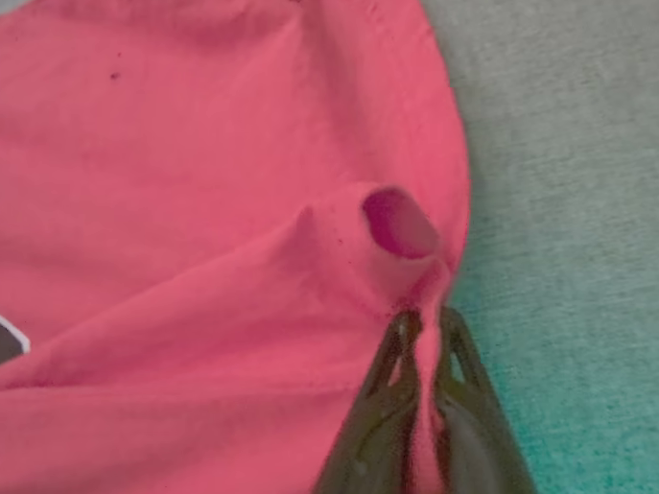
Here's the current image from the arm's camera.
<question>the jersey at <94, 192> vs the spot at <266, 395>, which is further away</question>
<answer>jersey at <94, 192></answer>
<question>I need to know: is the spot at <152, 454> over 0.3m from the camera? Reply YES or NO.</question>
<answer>NO</answer>
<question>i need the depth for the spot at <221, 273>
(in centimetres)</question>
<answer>12.0</answer>
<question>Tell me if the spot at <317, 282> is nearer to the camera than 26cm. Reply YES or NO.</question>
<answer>YES</answer>
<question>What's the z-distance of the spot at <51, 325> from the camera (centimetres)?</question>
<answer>15.0</answer>
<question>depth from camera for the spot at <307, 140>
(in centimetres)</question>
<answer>14.0</answer>
